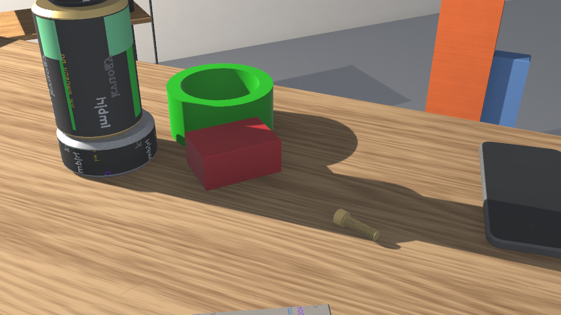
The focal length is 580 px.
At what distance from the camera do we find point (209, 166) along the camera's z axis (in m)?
0.478

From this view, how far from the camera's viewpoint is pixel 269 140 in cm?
49.7

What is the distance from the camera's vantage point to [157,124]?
0.591 m

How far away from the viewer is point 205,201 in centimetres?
47.7

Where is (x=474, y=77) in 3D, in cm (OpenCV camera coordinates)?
(68.3, -28.0, 204.6)

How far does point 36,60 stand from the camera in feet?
2.416

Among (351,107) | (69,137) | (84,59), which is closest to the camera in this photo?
(84,59)

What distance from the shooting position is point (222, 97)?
61.2cm

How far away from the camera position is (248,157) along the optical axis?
492 millimetres

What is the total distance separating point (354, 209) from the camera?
1.537 feet

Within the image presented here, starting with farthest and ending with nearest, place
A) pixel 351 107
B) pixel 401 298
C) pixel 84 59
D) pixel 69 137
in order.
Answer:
pixel 351 107 → pixel 69 137 → pixel 84 59 → pixel 401 298

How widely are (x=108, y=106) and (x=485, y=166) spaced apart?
0.326m

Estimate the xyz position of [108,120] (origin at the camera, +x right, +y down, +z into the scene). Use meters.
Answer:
(-0.143, -0.030, 0.483)

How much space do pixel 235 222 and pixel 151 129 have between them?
12.7cm

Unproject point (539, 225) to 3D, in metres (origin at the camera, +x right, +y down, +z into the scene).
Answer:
(0.195, 0.051, 0.439)

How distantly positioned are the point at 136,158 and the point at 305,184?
14.8 centimetres

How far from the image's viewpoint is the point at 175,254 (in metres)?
0.421

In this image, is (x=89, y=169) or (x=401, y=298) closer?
(x=401, y=298)

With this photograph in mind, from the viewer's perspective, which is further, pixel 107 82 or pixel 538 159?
pixel 538 159

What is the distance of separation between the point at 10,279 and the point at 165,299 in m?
0.110

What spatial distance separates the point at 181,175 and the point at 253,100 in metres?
0.094

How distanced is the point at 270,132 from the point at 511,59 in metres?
1.745

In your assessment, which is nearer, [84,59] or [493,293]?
[493,293]
